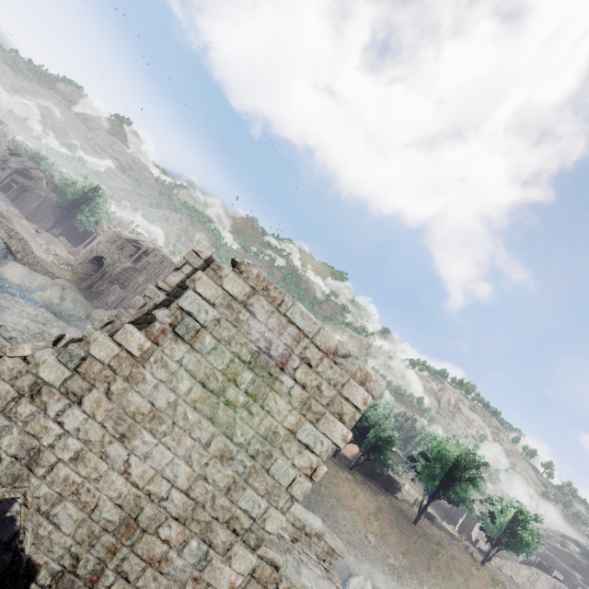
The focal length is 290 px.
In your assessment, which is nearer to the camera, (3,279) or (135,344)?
(135,344)

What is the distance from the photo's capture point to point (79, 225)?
5809 cm

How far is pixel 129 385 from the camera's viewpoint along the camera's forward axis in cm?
552

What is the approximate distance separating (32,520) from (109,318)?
4.29 metres

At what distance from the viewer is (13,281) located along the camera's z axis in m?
33.1

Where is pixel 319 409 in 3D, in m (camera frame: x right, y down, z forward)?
(0.53, 2.39, 6.14)

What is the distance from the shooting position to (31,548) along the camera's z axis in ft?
16.6

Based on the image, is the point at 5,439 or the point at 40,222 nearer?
the point at 5,439

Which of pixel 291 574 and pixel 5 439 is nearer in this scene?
pixel 5 439

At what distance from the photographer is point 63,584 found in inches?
201

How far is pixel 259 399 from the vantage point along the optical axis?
5930 mm

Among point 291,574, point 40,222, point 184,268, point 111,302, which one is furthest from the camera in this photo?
point 40,222

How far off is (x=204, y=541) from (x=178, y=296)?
755cm

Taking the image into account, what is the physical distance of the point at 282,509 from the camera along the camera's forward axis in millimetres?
5852

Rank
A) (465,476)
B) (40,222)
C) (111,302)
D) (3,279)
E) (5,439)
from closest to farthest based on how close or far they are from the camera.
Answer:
(5,439)
(3,279)
(465,476)
(111,302)
(40,222)

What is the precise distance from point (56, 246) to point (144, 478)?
2313 inches

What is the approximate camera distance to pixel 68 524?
17.0 feet

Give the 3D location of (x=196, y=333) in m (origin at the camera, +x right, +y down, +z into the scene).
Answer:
(-1.91, 0.76, 5.74)

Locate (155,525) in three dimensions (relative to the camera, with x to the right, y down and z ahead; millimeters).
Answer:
(-2534, 4189, 5352)

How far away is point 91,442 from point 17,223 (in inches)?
2414

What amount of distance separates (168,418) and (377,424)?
46435 millimetres

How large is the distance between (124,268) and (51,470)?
46264 mm

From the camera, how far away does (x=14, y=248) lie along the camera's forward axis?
3384 centimetres
